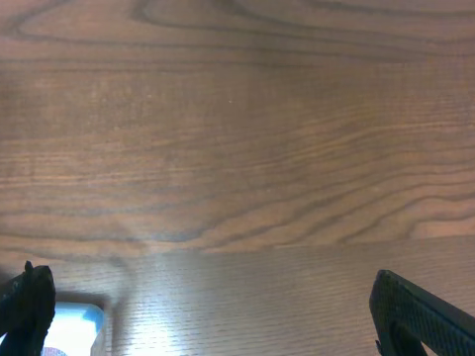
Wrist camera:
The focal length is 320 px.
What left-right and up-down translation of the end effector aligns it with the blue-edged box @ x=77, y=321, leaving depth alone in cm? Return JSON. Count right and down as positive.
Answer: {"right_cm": -12.4, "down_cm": 17.1}
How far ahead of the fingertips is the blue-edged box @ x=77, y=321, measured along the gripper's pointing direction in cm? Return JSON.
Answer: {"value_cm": 13.8}
